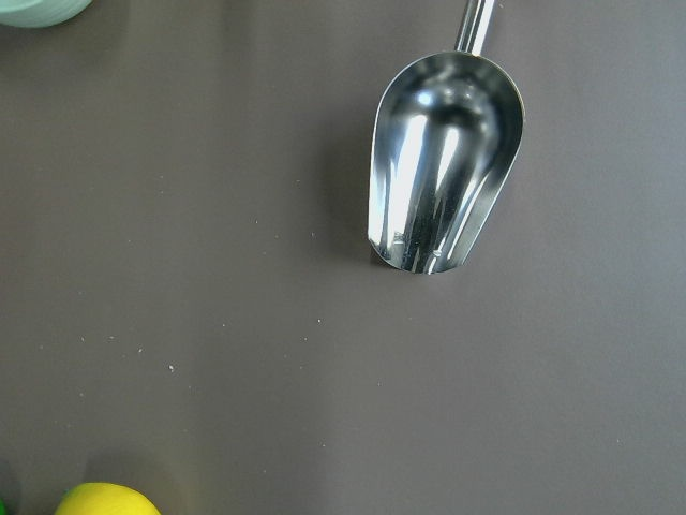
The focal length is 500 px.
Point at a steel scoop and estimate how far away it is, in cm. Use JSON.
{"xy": [448, 126], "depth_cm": 34.5}
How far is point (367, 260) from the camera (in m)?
0.36
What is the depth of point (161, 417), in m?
0.36
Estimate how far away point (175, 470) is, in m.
0.35
